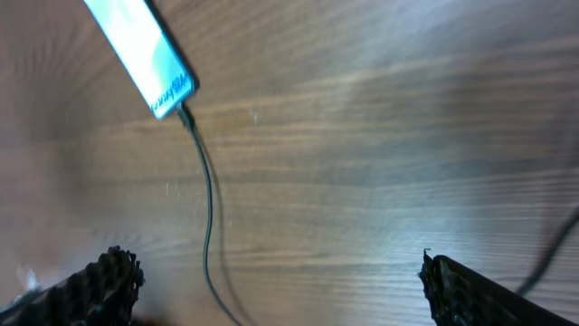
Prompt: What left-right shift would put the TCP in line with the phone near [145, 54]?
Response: It comes to 14.1 centimetres left.

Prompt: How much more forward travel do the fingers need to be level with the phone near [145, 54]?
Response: The phone near [145, 54]: 23.3 centimetres.

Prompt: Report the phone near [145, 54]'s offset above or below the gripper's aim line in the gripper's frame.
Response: You'd move 4.8 centimetres up.

